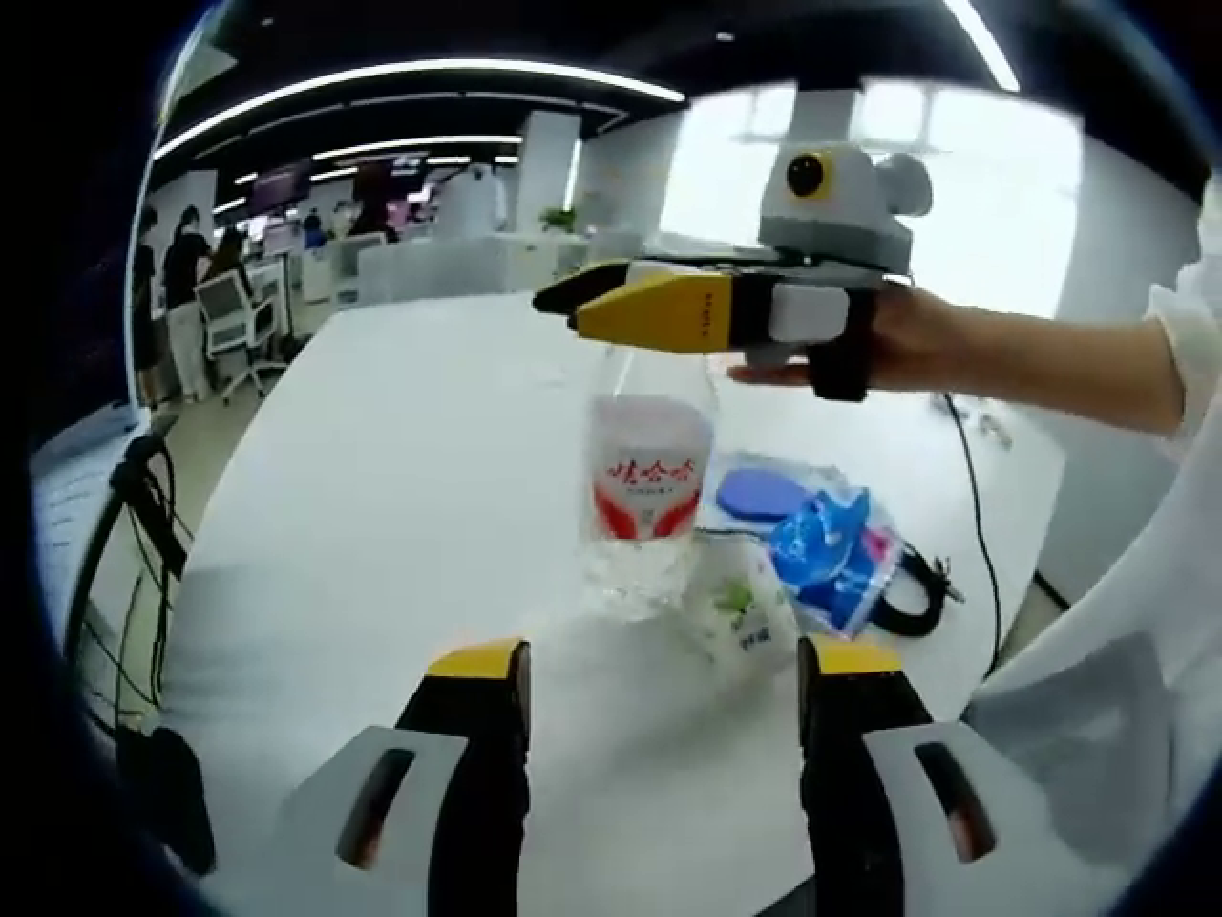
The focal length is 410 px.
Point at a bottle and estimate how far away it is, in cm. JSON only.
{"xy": [655, 400], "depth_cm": 14.4}
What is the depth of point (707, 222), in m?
3.417
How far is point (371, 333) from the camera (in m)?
0.634
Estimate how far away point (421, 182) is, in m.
2.178
